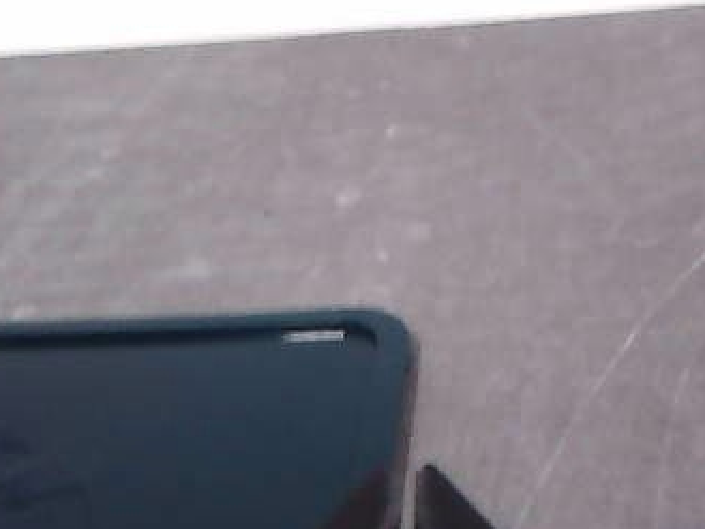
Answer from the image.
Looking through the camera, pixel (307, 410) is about 0.344 m away.
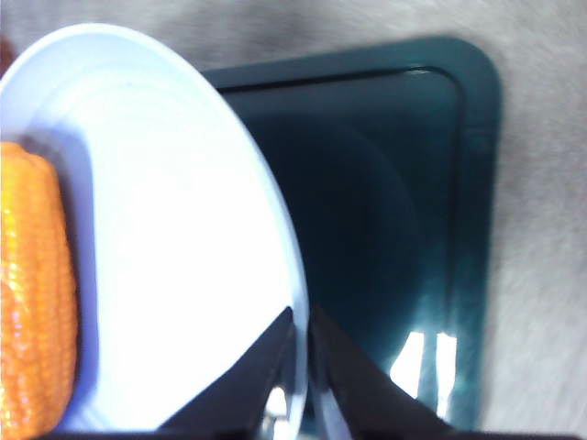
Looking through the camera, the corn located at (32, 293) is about 0.165 m away.
